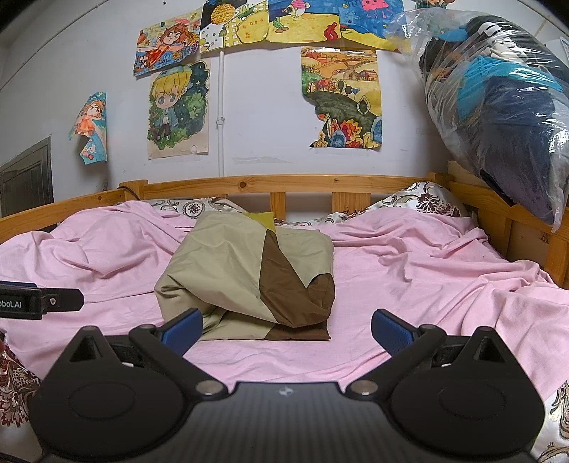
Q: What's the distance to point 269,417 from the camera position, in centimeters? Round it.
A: Estimated at 5 cm.
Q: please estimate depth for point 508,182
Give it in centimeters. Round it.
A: Somewhere near 33 cm.
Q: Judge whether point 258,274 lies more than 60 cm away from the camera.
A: nope
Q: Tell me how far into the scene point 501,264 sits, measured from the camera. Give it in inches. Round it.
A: Close to 13 in.
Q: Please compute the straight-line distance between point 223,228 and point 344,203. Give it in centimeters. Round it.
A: 45 cm
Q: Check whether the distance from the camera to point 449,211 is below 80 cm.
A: yep
